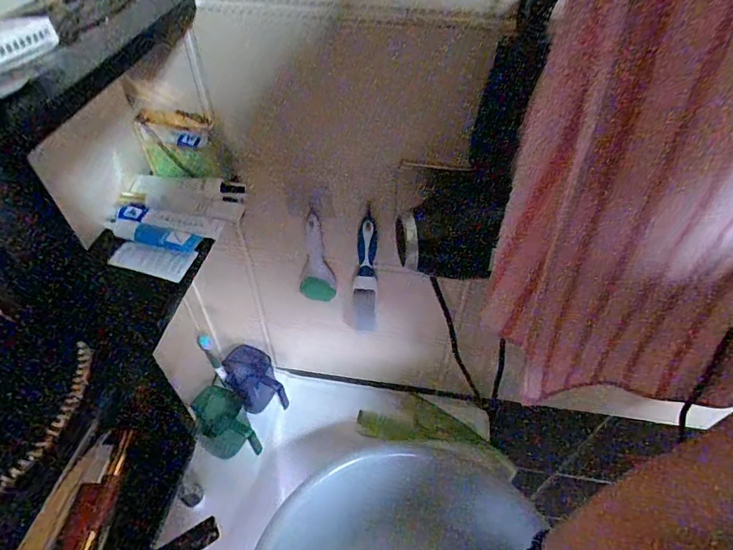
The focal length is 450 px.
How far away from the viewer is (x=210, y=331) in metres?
0.746

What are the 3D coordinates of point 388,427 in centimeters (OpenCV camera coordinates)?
(3.9, 27.3, 79.9)

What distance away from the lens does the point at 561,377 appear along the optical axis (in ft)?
1.332

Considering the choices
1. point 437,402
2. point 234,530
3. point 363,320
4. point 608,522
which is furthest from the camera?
point 437,402

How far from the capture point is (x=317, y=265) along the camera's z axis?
1.925ft

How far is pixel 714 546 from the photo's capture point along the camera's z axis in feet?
1.212

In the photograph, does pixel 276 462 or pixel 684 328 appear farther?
pixel 276 462

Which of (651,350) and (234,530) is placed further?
(234,530)

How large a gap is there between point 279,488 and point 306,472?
52 millimetres

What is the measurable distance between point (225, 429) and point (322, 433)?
0.174 m

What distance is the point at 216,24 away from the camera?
0.403 m

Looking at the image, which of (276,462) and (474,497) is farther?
(276,462)

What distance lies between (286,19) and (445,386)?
2.030ft

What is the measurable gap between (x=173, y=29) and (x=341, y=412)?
64.2cm

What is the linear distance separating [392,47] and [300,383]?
0.616 metres

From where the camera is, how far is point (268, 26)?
397 mm

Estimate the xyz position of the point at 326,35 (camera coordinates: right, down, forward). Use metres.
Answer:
(-0.035, -0.211, 0.393)

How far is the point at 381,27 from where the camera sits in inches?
14.59

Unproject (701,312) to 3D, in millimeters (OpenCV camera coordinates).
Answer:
(249, 28, 331)

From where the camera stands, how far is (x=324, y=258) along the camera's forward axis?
586mm

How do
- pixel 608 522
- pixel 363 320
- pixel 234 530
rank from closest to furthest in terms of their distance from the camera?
pixel 608 522 < pixel 363 320 < pixel 234 530

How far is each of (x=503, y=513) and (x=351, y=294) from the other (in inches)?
15.46

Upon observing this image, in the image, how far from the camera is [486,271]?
0.416 m
